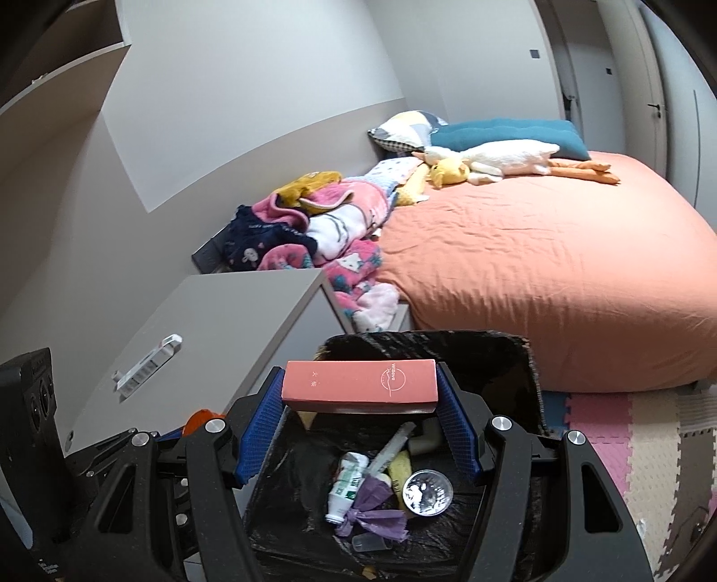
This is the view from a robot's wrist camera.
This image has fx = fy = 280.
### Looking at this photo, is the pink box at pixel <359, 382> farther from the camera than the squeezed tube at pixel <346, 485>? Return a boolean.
False

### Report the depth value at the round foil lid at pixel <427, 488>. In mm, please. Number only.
356

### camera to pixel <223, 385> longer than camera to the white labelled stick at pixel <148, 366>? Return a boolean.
False

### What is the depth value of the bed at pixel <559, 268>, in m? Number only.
0.629

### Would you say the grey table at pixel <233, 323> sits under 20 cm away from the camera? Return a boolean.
False

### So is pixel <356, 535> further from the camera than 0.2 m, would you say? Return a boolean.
True

